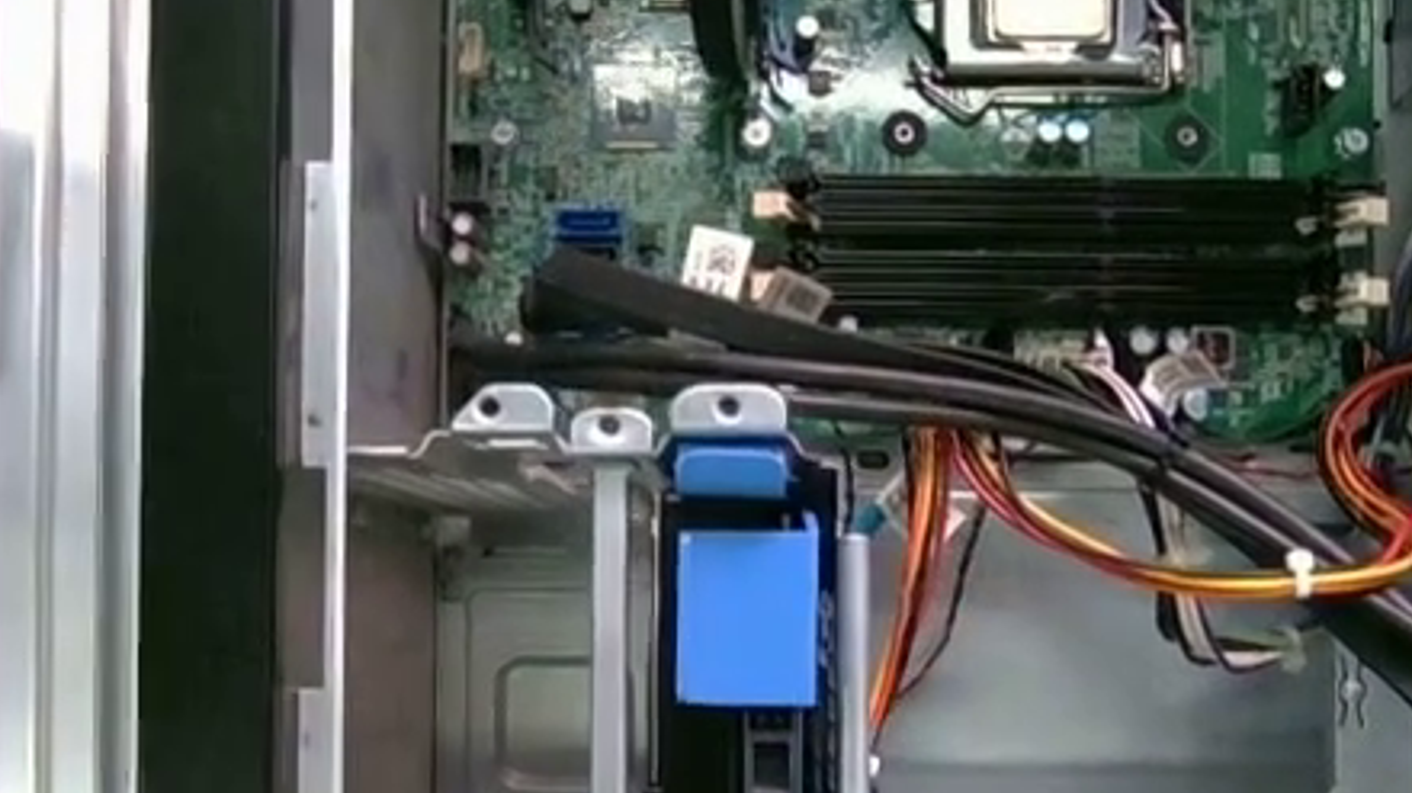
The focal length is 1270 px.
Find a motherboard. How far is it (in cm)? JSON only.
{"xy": [1002, 65], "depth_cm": 33.3}
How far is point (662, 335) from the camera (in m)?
0.272
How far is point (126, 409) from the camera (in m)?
0.355
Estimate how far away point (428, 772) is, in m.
0.335
